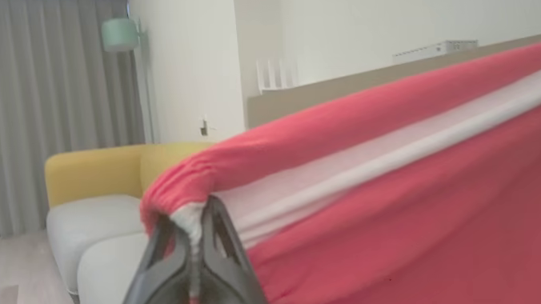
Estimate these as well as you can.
<question>How far from the camera would you say the point at (186, 39) is?</question>
<answer>roughly 2.52 m</answer>
<question>How far is the point at (472, 46) from me, looking through this camera?</question>
<answer>roughly 1.25 m</answer>
<question>Who's closer to the camera, the point at (68, 267) or the point at (328, 62)?</question>
<answer>the point at (68, 267)</answer>
<question>What's the depth to the point at (242, 113)?</question>
<answer>roughly 2.02 m</answer>
<question>Looking at this photo, what's the depth of the point at (127, 2)?</question>
<answer>roughly 3.52 m</answer>
<question>What's the 3D distance the point at (472, 46) to the point at (328, 62)?</question>
<answer>roughly 0.70 m</answer>
<question>the depth at the point at (57, 292)?</question>
<answer>roughly 1.76 m</answer>
